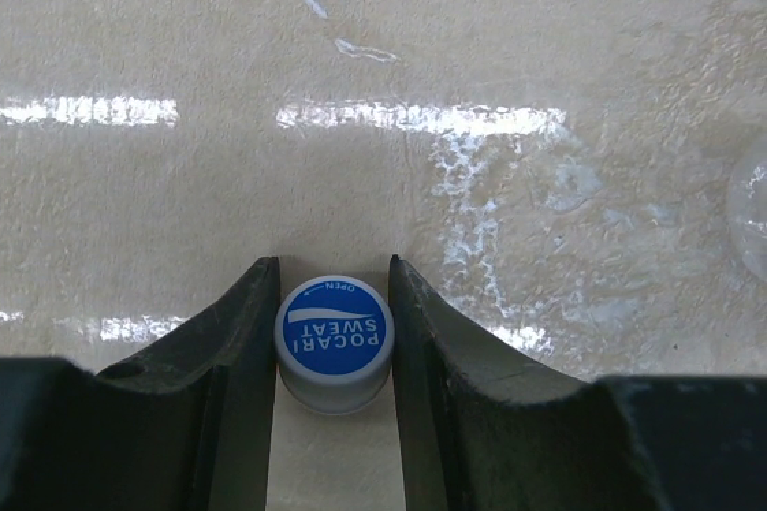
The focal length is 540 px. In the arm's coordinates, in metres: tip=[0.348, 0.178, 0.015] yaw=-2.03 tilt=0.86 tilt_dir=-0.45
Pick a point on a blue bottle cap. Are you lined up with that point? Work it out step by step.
Blue bottle cap: pixel (332, 339)
Where the gripper would land if lowered straight down: (335, 272)
Gap right in the picture ~ -0.001 m
Gap up in the picture ~ -0.013 m
Picture right, in the arm's axes = (cos(yaw), sin(yaw)) = (cos(-2.03), sin(-2.03)) = (-0.443, -0.896)
Picture up, in the arm's axes = (-sin(yaw), cos(yaw)) = (0.896, -0.443)
Move = gap right * picture right + gap up * picture up = -0.001 * (-0.443, -0.896) + (-0.013) * (0.896, -0.443) = (-0.011, 0.007) m
Goal = tip + move = (0.348, 0.178) + (-0.011, 0.007) = (0.337, 0.185) m
Length of the move = sqrt((-0.011)**2 + 0.007**2) = 0.013 m
Lined up (within 0.02 m)? 0.013 < 0.02, so yes
